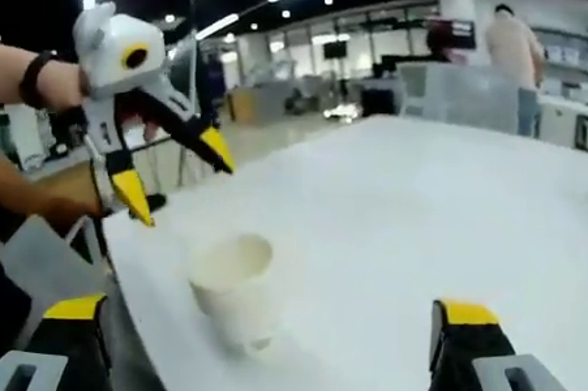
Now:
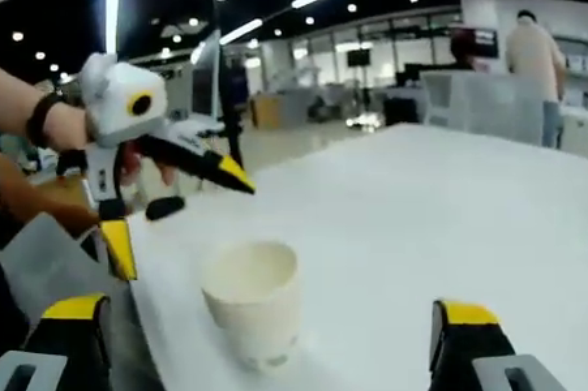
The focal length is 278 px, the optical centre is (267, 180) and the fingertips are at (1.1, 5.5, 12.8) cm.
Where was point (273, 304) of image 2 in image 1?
[257, 292]
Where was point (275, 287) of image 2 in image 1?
[257, 276]
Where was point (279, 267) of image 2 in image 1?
[260, 258]
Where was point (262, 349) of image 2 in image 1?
[247, 335]
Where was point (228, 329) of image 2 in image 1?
[214, 316]
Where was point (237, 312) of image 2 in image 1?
[222, 299]
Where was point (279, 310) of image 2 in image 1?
[263, 298]
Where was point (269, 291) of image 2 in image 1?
[251, 279]
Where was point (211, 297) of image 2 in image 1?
[197, 286]
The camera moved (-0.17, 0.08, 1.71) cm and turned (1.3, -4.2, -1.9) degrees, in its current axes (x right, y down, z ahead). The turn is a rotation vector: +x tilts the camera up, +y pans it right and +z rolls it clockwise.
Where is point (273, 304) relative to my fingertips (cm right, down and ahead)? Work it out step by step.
In image 1: (257, 292)
Lens distortion: small
Corrected for the turn = (257, 292) rotated by (-1.3, 4.2, 1.9) degrees = (274, 299)
Parallax in y = 299 - 304 = -5 px, too small to triangulate
Depth ≈ 16.7 cm
Right of the camera ≈ 0.3 cm
Down from the camera ≈ 8.0 cm
Offset = (right, down, depth) - fingertips = (0.3, 8.0, 16.7) - (1.1, 5.5, 12.8) = (-0.8, 2.5, 3.9) cm
Would the fingertips close on that exact spot? no
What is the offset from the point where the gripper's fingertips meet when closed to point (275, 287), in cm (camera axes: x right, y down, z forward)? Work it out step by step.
In image 1: (257, 276)
Lens distortion: small
Corrected for the turn = (257, 276) rotated by (-1.3, 4.2, 1.9) degrees = (274, 283)
Parallax in y = 283 - 287 = -4 px, too small to triangulate
Depth ≈ 19.1 cm
Right of the camera ≈ 0.6 cm
Down from the camera ≈ 7.7 cm
Offset = (right, down, depth) - fingertips = (0.6, 7.7, 19.1) - (1.1, 5.5, 12.8) = (-0.5, 2.2, 6.3) cm
Would the fingertips close on that exact spot? no
